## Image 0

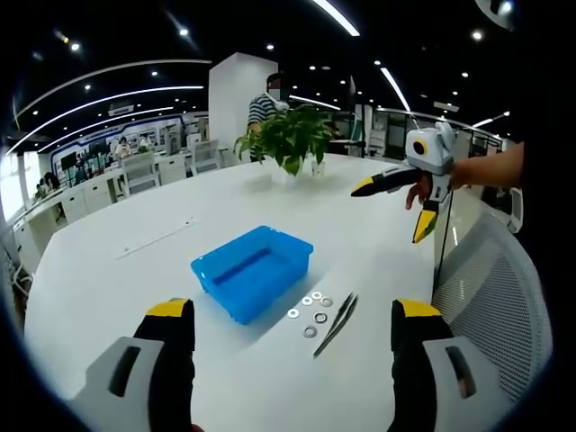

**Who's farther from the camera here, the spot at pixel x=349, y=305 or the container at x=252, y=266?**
container at x=252, y=266

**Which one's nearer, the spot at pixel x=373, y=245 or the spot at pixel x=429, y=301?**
spot at pixel x=429, y=301

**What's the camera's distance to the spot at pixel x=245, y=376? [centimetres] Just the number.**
15.4

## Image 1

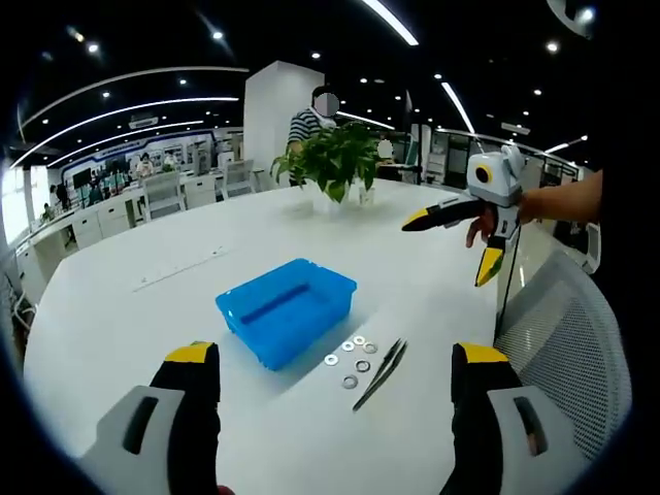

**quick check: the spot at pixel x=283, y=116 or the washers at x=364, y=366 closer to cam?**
washers at x=364, y=366

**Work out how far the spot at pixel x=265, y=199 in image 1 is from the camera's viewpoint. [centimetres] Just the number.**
102.4

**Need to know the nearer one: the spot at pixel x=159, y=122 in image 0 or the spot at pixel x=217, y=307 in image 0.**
spot at pixel x=217, y=307 in image 0

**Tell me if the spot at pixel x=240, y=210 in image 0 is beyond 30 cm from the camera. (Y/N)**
Y.

